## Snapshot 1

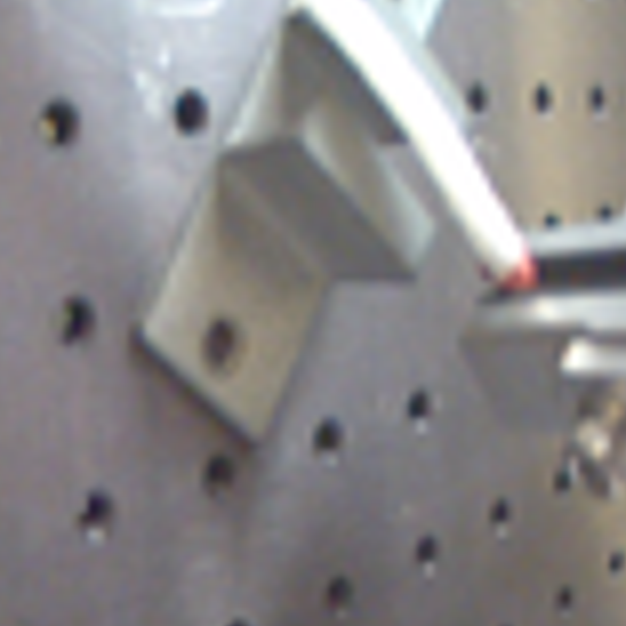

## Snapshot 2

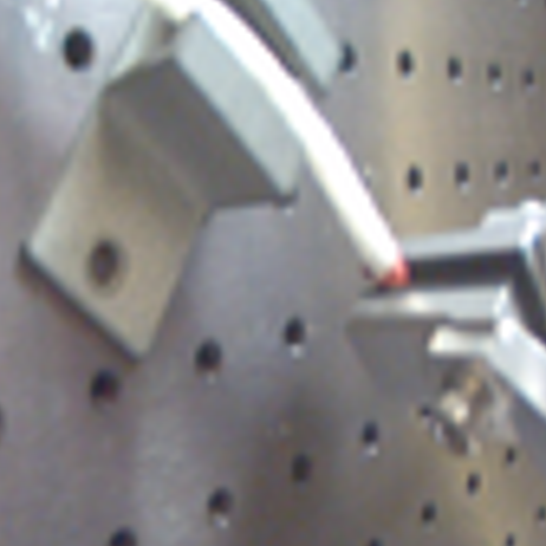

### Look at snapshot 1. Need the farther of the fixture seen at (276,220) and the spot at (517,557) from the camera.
the spot at (517,557)

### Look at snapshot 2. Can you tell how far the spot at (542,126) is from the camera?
around 246 millimetres

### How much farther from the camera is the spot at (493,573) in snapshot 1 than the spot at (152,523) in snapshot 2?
63 millimetres

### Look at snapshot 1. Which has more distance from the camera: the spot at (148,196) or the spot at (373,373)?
the spot at (373,373)

